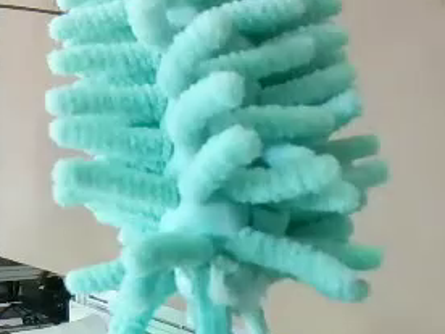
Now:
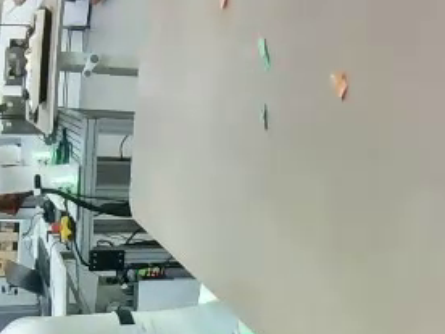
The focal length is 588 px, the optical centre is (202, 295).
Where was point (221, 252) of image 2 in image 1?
[86, 248]
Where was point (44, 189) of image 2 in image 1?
out of view
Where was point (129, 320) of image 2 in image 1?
out of view
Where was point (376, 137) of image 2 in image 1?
hidden
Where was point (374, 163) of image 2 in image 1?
hidden
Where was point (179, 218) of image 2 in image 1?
[45, 239]
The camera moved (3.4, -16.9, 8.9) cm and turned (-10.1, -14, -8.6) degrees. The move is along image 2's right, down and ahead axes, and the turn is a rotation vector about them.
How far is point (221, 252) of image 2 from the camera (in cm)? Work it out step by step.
Same point in image 1: (86, 248)
Lens distortion: small
Corrected for the turn = (86, 248) rotated by (10.1, 14, 8.6) degrees = (246, 136)
Parallax in y = 136 - 252 = -116 px
Pixels from centre = 136 - 295 = -159 px
Depth = (focal length * move down - pixels from centre * move ahead) / parallax = (588 * (-16.9) - (-159) * 8.9) / (-116) = (-9937.2 - (-1415.1)) / (-116) = -8522.1 / (-116) = 73.5 cm
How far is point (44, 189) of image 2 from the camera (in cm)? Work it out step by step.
Same point in image 1: out of view, so can't triangulate
Estimated depth ~ 204.7 cm
